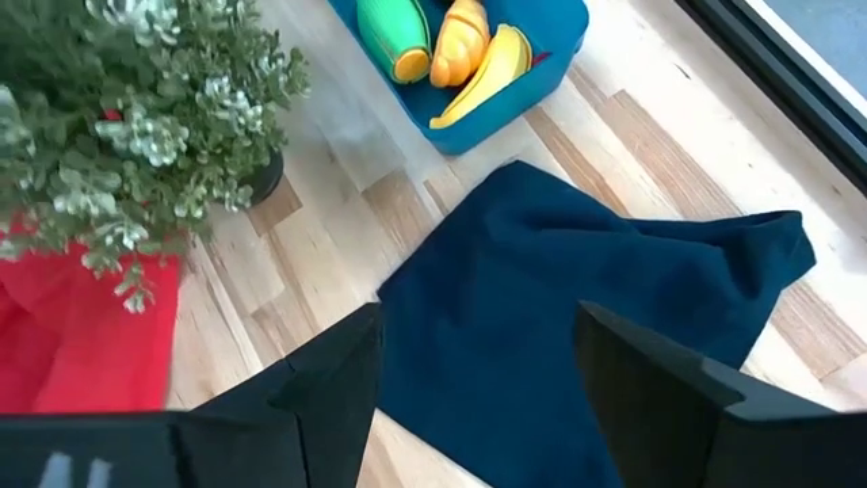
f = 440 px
(1) Relative to the gripper, where exactly is the banana at column 488, row 75: left/right, above/below, ahead/behind in cm? Leave out the unit. Positive means left and down and forward.
Solution: -2.1, -5.9, 23.3
